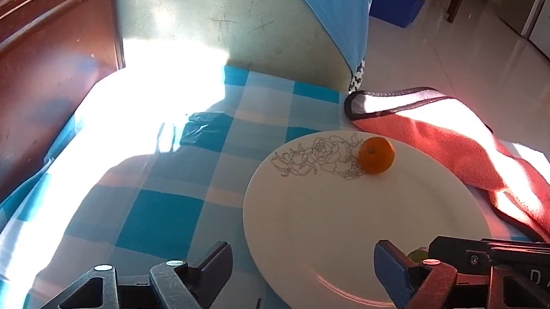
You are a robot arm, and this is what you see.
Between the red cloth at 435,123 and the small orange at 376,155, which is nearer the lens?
the small orange
